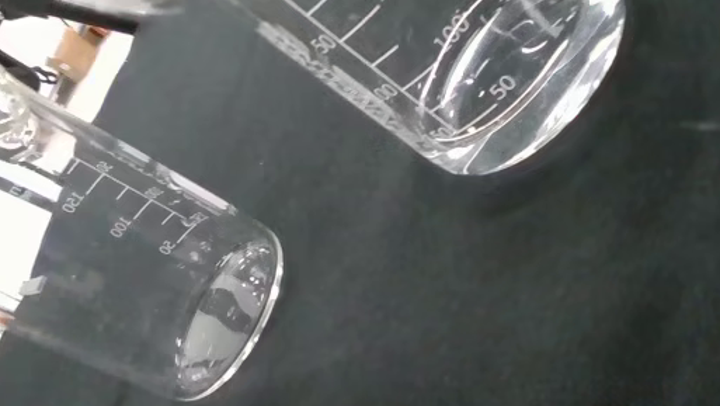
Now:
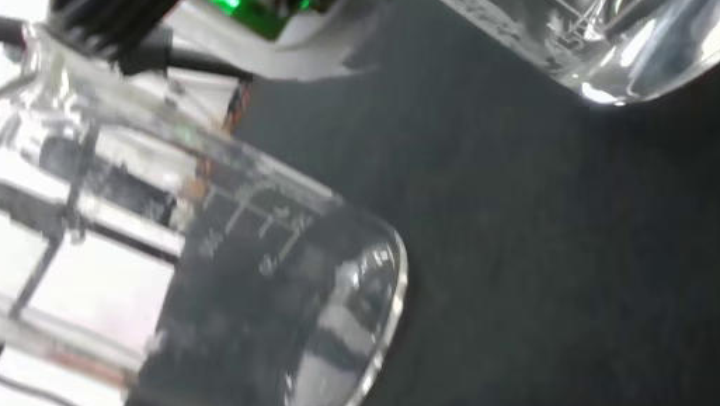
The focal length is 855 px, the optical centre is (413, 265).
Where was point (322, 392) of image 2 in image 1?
[208, 354]
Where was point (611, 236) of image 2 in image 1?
[429, 268]
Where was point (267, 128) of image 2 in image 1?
[151, 84]
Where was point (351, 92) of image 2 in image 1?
[237, 75]
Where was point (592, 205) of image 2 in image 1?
[420, 241]
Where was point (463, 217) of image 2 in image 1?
[329, 225]
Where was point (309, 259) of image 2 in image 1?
[201, 248]
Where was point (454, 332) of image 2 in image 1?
[316, 318]
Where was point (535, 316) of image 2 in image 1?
[374, 317]
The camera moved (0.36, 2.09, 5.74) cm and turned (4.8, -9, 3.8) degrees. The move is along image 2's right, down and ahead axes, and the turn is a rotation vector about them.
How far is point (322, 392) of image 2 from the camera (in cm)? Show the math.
In image 1: (208, 354)
Lens distortion: small
With the camera's turn undone = (208, 354) rotated by (-4.8, 9, -3.8) degrees = (353, 433)
Disparity in y = 433 − 392 = 41 px
Pixels from centre = 433 − 265 = 168 px
Depth = (focal length × move down − pixels from centre × move ahead) / disparity = (855 × 2.09 − 168 × 5.74) / 41 = (1786.95 − 964.32) / 41 = 822.63 / 41 = 20.1 cm
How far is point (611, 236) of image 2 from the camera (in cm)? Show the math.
In image 1: (429, 268)
Lens distortion: small
With the camera's turn undone = (429, 268) rotated by (-4.8, 9, -3.8) degrees = (568, 335)
Disparity in y = 335 − 236 = 99 px
Pixels from centre = 335 − 265 = 70 px
Depth = (focal length × move down − pixels from centre × move ahead) / disparity = (855 × 2.09 − 70 × 5.74) / 99 = (1786.95 − 401.8) / 99 = 1385.15 / 99 = 14.0 cm
